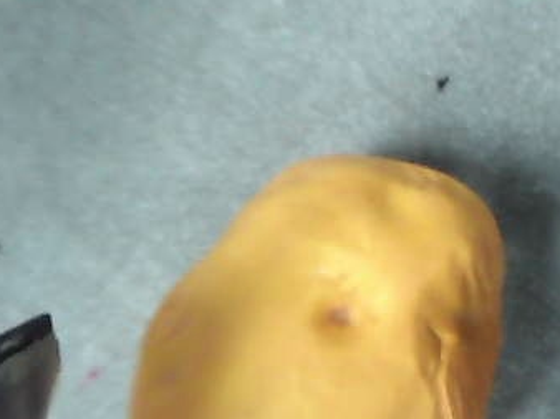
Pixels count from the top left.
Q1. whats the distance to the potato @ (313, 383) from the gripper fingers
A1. Estimated at 0.7in.

